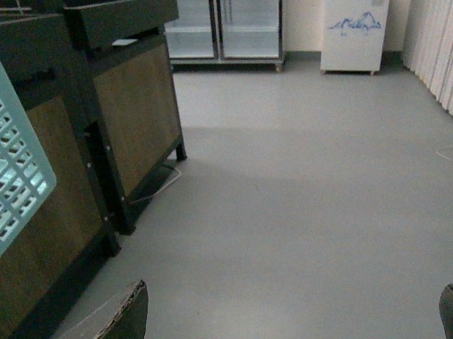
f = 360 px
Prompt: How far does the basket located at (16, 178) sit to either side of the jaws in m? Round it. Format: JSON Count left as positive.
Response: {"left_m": 0.27}

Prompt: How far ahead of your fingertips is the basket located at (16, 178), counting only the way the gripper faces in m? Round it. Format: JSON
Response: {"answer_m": 0.26}

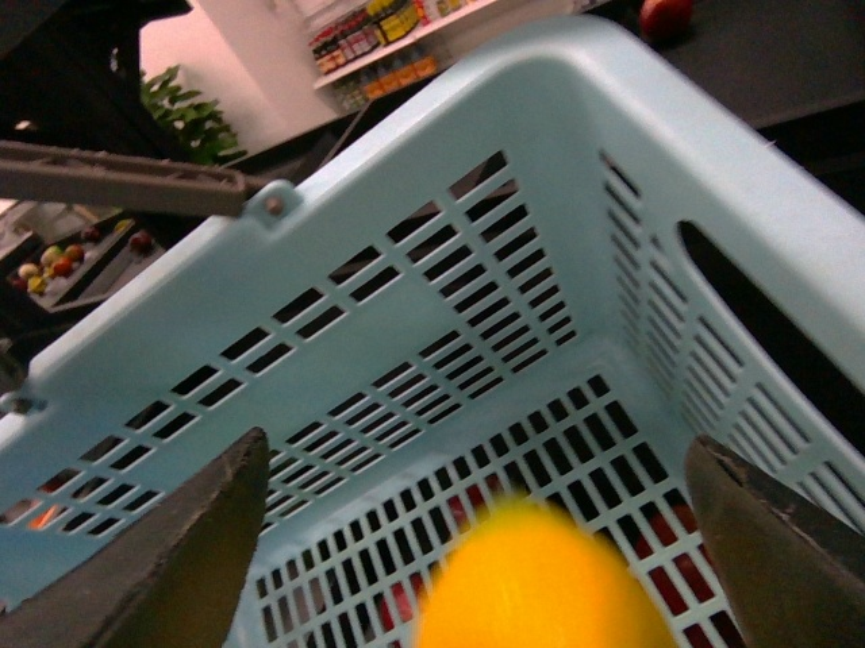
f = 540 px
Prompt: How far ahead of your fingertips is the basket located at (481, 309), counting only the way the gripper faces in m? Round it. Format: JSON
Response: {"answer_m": 0.17}

